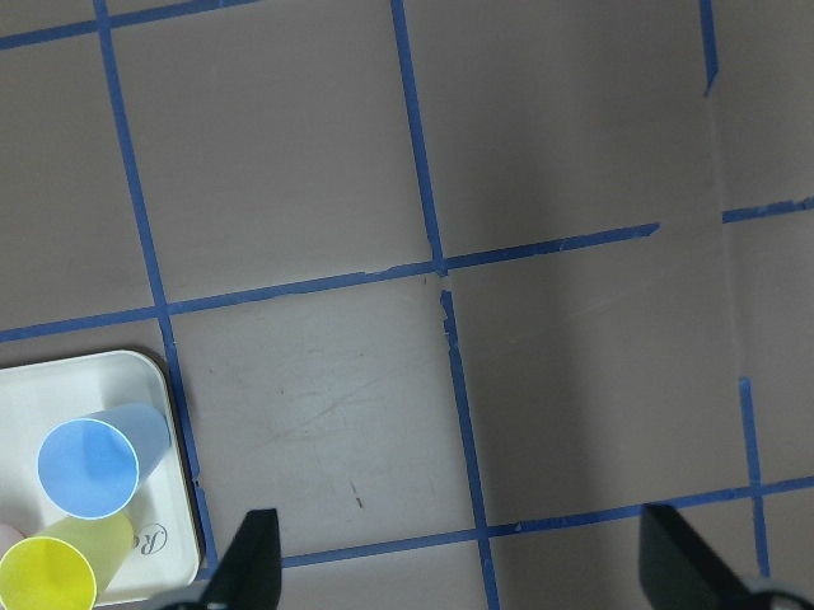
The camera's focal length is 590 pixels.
From the viewpoint of this photo, the cup at (97, 456) is eighteen inches away.
The cup at (97, 456) is positioned to the gripper's left.
